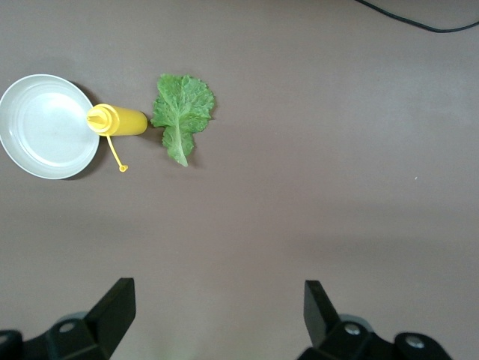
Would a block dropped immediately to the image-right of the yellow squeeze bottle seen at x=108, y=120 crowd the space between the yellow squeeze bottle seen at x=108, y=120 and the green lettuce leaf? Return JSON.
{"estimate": "yes"}

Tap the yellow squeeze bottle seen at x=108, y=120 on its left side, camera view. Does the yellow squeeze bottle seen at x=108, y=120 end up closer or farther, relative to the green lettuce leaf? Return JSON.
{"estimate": "closer"}

